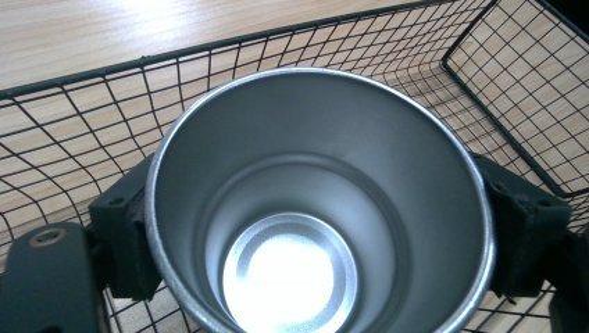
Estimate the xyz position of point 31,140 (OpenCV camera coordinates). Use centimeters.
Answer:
(-15.0, -1.5, 17.0)

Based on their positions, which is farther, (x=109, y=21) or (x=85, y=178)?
(x=109, y=21)

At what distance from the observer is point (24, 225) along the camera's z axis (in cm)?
15.2

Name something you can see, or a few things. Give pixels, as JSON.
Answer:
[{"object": "metal cup", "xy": [316, 208]}]

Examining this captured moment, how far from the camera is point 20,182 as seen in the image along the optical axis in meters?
0.16

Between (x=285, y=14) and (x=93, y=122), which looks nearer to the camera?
(x=93, y=122)

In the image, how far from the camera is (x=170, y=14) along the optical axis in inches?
9.31

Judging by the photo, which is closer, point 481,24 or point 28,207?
point 28,207

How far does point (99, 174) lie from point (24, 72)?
9.1 cm

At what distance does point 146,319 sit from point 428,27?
12.77 inches

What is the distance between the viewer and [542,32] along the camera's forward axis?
335 mm

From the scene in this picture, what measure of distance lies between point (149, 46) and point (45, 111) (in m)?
0.08

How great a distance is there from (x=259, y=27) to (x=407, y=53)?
12.4cm

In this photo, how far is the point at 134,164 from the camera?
17.7 centimetres

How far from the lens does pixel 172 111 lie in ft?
0.64

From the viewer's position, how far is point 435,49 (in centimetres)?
27.4

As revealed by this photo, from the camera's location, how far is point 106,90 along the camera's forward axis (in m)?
0.20

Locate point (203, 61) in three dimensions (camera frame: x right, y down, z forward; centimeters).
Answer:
(-6.7, -7.7, 22.0)
